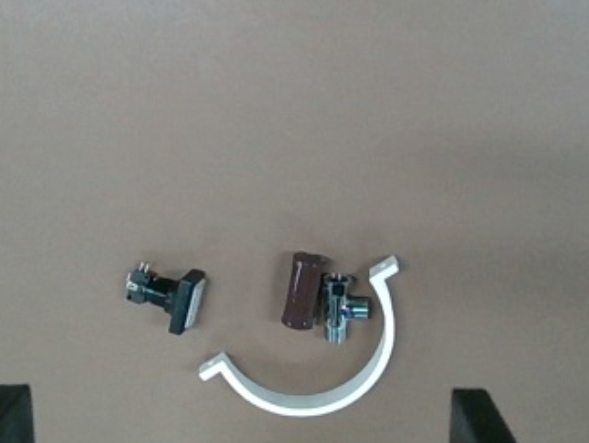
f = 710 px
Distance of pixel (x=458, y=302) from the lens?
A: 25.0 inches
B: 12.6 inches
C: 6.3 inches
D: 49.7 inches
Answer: A
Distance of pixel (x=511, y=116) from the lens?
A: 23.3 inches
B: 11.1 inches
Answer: A
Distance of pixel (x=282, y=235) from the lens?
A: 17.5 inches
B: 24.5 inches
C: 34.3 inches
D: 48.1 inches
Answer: B
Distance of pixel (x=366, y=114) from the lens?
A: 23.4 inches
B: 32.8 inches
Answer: A
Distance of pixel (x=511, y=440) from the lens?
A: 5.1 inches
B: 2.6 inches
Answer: A
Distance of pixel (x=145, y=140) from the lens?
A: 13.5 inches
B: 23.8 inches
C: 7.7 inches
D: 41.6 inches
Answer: B
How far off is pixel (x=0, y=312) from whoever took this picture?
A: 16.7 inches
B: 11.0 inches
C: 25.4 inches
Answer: C
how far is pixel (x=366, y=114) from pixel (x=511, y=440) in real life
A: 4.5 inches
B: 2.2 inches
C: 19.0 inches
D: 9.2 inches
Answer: C
